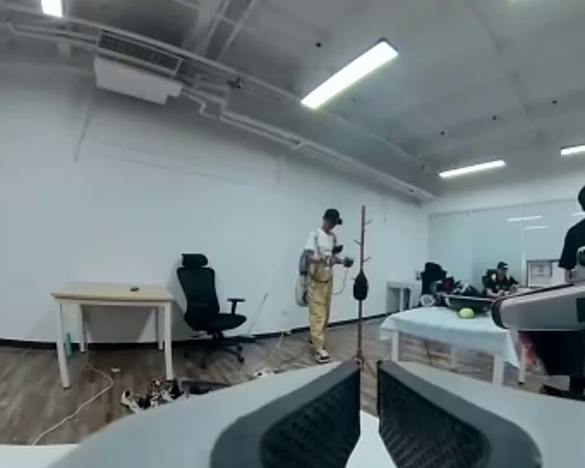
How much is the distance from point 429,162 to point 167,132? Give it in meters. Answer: Roughly 5.388 meters
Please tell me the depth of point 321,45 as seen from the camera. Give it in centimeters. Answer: Roughly 281.6 centimeters
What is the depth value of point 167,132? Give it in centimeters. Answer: Roughly 326.2 centimeters
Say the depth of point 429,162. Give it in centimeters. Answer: Roughly 550.7 centimeters
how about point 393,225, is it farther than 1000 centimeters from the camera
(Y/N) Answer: N
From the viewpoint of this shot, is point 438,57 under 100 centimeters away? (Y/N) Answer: N
